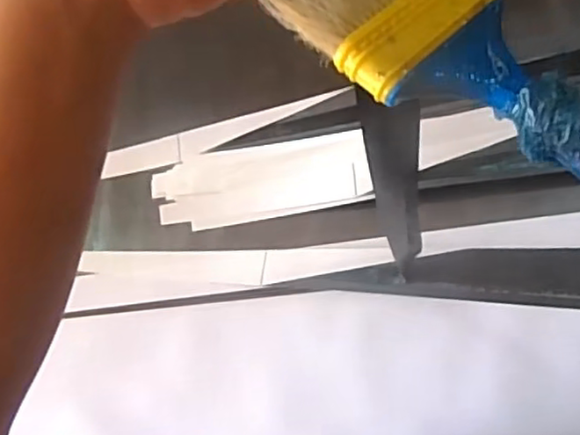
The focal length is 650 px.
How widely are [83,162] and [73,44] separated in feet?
0.16

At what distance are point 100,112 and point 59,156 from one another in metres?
0.03

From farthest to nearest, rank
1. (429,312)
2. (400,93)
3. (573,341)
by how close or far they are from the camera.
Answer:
1. (429,312)
2. (573,341)
3. (400,93)

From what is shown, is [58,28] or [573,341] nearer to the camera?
[58,28]

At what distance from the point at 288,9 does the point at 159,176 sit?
476mm

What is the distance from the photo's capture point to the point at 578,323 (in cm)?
53.0

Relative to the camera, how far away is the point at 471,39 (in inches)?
9.17

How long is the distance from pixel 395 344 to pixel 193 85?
355 mm

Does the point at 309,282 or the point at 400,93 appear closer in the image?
the point at 400,93

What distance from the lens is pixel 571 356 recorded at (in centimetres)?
52.8

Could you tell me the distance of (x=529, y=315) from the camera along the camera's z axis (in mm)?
551

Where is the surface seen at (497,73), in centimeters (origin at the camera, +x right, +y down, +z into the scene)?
(7.5, -5.2, 22.8)

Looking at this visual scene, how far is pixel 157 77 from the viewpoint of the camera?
719mm

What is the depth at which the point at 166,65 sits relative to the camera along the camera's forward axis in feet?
2.35

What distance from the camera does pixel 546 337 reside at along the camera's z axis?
542 mm

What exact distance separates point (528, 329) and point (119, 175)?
1.423ft

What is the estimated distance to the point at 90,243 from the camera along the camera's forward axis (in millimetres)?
685

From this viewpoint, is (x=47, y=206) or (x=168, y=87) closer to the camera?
(x=47, y=206)

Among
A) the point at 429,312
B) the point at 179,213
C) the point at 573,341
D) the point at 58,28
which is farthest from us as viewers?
the point at 179,213

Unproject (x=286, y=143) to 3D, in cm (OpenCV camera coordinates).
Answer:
(-0.2, -7.8, 69.5)

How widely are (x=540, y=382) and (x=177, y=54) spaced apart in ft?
1.62

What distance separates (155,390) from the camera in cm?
59.6

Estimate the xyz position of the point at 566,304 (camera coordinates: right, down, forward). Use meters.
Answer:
(0.247, 0.078, 0.549)
